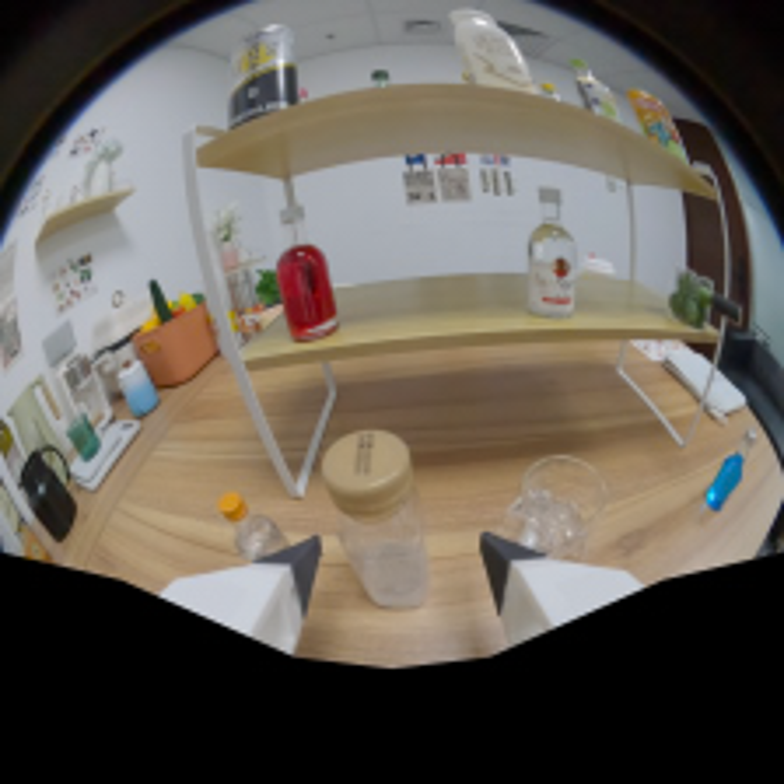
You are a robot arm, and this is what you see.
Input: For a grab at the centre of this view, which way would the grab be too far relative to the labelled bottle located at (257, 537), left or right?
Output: right
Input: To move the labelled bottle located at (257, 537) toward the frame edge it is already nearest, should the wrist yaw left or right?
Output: right
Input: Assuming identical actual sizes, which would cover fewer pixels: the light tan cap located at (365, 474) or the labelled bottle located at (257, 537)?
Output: the labelled bottle
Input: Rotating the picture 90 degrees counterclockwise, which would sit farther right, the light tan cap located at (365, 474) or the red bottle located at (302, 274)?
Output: the light tan cap
